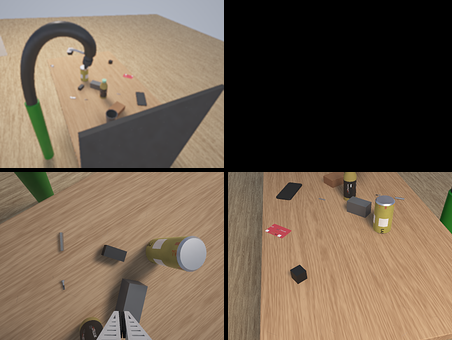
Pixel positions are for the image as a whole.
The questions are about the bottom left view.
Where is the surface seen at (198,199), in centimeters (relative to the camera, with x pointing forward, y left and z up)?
(40.2, -23.9, 15.5)

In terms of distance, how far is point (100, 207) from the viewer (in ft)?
1.093

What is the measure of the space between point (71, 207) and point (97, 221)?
0.205ft

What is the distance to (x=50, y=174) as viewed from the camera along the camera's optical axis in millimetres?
886

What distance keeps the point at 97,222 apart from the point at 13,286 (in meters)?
0.224

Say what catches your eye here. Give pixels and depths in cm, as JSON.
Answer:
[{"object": "bolt", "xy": [63, 284], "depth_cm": 31.9}, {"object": "block", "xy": [131, 297], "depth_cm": 31.9}, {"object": "can", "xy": [177, 252], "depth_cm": 25.7}]

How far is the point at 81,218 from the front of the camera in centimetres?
32.4

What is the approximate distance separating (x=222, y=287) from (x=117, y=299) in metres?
0.341

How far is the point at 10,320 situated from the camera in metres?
0.303

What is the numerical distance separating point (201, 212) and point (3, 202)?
0.991m

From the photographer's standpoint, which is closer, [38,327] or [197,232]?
[38,327]

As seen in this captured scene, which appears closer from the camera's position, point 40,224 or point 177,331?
point 40,224

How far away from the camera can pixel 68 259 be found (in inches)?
12.74

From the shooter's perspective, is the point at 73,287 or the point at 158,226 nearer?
the point at 73,287

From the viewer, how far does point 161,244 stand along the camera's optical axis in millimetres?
310

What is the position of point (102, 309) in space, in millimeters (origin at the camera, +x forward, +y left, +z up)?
(354, 23, -130)

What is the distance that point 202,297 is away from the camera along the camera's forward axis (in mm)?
433

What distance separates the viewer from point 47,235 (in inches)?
12.15
